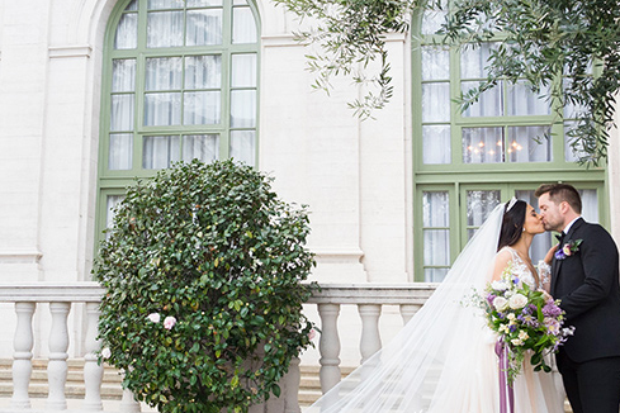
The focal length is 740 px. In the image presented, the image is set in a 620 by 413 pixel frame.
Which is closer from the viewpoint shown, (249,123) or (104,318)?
(104,318)

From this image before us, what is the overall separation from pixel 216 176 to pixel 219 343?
4.51 feet

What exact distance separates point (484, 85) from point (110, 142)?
883 cm

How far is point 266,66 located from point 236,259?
590 cm

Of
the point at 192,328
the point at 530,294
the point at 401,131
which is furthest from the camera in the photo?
the point at 401,131

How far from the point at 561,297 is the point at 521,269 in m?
0.32

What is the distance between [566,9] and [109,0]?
929 centimetres

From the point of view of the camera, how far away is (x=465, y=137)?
10717 millimetres

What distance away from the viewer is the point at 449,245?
34.6ft

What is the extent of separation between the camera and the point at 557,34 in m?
3.60

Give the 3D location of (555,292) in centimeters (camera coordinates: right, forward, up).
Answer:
(157, 461, -55)

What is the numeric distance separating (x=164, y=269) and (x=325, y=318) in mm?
1354

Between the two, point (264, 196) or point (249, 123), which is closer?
point (264, 196)

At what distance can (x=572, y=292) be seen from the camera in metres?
4.39

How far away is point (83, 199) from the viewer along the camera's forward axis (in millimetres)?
11246

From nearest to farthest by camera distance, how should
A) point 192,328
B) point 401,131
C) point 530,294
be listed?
point 530,294 < point 192,328 < point 401,131

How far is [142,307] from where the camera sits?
226 inches

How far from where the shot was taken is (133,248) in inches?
235

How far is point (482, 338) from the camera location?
4447mm

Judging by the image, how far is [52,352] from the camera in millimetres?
6373

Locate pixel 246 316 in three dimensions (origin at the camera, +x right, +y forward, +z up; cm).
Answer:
(-47, 557, -83)

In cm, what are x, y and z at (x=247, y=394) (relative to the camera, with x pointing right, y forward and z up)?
(-47, 563, -144)

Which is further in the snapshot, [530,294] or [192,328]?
[192,328]
